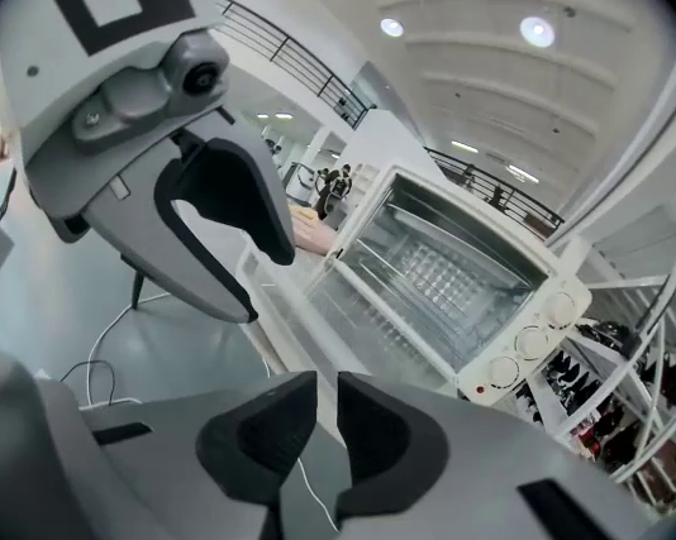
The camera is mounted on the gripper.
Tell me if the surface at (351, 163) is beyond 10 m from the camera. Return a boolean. false
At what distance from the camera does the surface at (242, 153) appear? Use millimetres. 95 mm
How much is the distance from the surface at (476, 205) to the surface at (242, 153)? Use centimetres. 32.3 cm
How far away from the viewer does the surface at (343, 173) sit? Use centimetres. 383.9 cm
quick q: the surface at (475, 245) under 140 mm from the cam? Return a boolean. false
